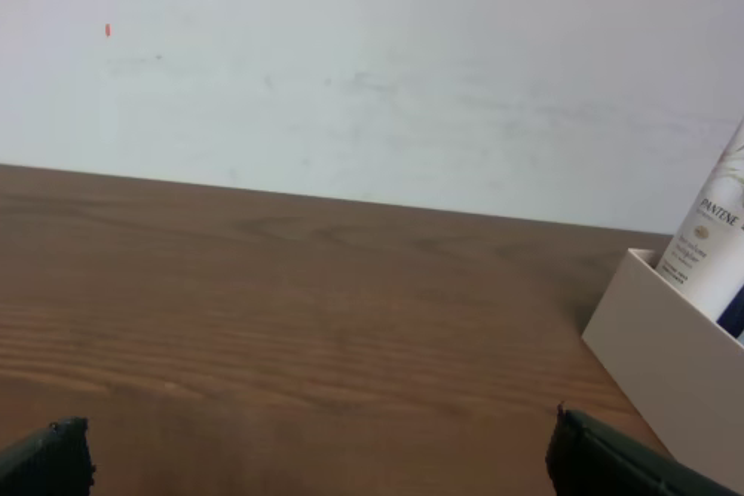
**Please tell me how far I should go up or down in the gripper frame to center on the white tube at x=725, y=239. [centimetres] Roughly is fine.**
Down 5 centimetres

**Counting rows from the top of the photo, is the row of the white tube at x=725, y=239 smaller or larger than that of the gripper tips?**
Smaller

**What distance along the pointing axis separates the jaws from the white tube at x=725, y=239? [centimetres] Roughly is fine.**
22 centimetres

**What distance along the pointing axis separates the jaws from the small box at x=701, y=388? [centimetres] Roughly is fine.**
17 centimetres

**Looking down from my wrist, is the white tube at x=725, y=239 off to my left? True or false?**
False

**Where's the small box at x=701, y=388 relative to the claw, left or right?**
Right

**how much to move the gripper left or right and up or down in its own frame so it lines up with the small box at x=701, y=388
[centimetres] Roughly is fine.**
Right 25 centimetres, down 13 centimetres

